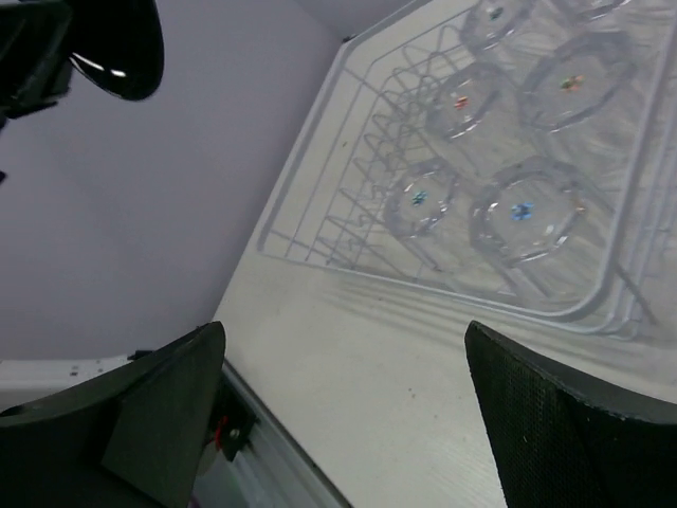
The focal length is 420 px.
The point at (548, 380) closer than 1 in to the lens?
no
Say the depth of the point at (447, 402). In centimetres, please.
33.8 cm.
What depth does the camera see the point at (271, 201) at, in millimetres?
Looks like 867 mm.
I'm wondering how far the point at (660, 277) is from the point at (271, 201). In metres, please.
Around 0.719 m.
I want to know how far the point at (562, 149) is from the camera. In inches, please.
13.6 in from the camera.
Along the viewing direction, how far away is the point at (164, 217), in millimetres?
I'd estimate 825 mm.
